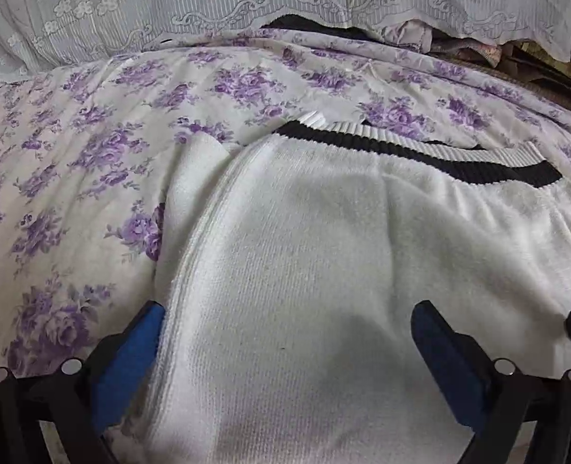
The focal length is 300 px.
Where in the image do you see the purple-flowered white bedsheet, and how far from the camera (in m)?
(50,202), 0.171 m

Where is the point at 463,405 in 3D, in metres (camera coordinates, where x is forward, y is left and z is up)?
(0.064, -0.051, -0.051)

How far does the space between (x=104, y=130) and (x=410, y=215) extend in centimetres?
26.8

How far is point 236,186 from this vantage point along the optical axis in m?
0.175

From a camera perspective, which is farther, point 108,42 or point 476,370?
point 108,42

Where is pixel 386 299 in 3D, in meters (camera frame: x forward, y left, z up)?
(0.130, -0.046, -0.032)

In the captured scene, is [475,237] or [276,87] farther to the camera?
[276,87]

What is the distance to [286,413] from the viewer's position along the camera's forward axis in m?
0.100

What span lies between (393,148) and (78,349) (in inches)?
9.09

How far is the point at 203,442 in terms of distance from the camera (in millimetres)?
95

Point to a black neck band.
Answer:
(421, 158)

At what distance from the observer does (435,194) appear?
17.2 cm

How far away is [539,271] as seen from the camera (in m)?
0.134

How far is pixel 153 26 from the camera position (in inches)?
16.48

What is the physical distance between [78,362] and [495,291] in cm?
17.3

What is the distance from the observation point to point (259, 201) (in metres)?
0.174

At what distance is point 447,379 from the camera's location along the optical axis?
2.97 inches

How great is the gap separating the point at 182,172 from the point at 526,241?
23.5cm
